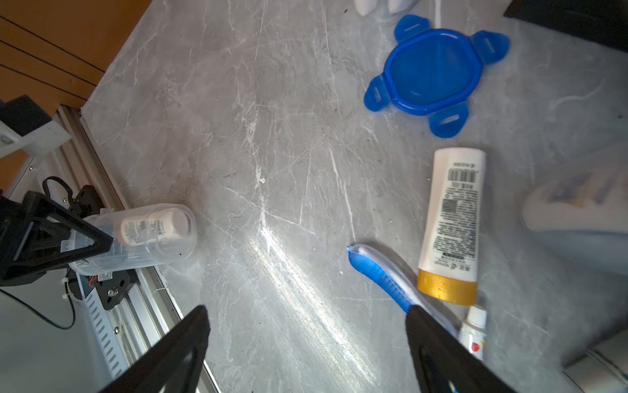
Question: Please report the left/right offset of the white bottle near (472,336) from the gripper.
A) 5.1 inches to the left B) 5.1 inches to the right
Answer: B)

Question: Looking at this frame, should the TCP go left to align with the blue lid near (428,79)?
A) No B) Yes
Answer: A)

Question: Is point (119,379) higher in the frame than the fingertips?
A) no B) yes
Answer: A)

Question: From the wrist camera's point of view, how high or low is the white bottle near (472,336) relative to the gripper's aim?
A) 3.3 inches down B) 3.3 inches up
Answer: A)

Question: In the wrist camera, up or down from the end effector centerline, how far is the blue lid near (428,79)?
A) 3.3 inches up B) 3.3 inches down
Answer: A)

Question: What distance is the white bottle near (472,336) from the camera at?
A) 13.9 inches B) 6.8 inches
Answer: B)

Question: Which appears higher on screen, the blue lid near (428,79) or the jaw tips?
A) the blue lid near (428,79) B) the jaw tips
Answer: A)

